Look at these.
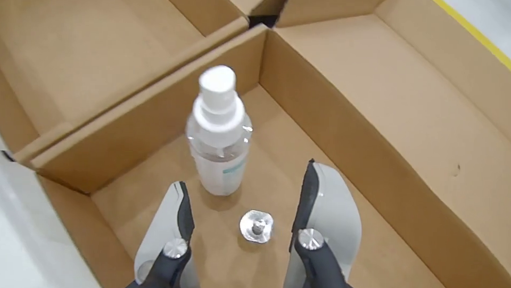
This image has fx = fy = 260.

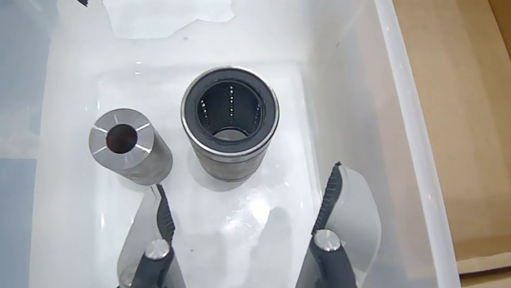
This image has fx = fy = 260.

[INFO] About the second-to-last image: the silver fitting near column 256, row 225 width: 1.0 in
